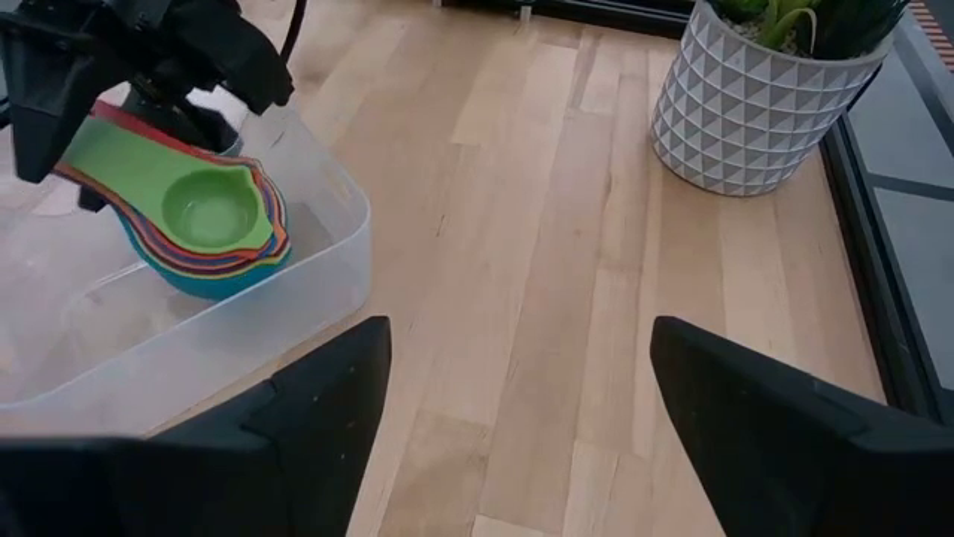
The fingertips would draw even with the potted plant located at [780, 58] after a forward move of 9.7 in.
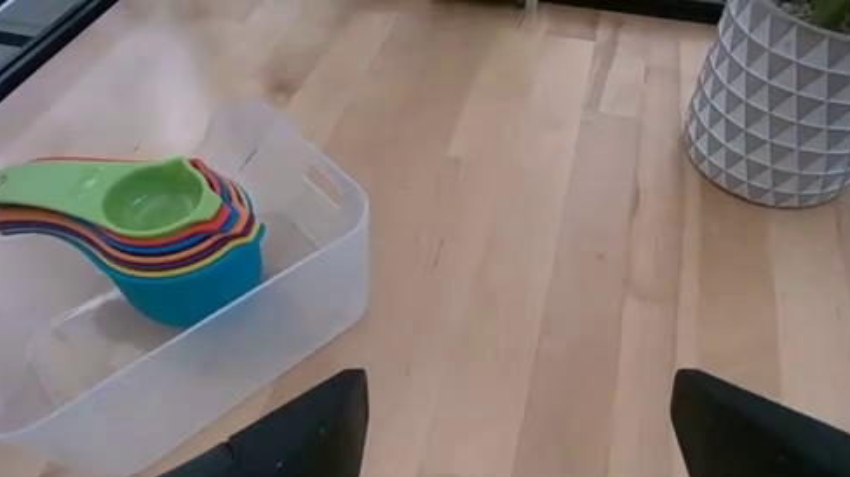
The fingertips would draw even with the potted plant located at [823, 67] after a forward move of 9.9 in.
